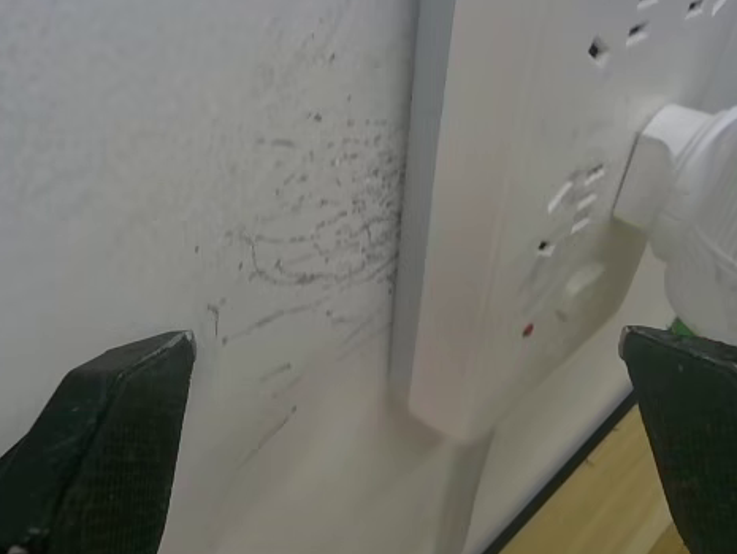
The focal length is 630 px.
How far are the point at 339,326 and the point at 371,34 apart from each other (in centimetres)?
6.3

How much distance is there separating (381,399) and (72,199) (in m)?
0.103

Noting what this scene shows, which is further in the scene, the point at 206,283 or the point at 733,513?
the point at 206,283

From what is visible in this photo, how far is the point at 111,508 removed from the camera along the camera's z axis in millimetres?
68

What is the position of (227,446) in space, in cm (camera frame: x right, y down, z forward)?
(-3.0, 3.6, 13.1)

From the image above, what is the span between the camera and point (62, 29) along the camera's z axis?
78 millimetres

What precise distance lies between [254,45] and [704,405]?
0.080 m

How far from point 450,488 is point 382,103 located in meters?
0.178

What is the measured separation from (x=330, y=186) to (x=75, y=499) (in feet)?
0.237

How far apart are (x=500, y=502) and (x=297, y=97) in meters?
0.263

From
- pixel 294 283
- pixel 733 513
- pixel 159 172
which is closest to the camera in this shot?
pixel 733 513

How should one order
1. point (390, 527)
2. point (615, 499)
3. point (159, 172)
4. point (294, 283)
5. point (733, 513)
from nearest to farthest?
1. point (733, 513)
2. point (159, 172)
3. point (294, 283)
4. point (390, 527)
5. point (615, 499)

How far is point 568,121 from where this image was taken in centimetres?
11.5

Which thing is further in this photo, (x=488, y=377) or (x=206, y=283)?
(x=488, y=377)

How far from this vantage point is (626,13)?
11.1cm

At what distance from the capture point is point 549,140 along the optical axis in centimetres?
11.4

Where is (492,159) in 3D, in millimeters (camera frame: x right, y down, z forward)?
(21, -20, 109)

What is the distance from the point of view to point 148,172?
94 millimetres

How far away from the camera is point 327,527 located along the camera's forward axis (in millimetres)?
182

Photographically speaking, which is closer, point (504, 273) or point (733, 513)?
point (733, 513)

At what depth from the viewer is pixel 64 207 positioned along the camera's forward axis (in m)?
0.087

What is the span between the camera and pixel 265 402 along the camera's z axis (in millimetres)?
134

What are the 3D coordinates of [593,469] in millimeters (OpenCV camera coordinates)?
(130, 111, 357)
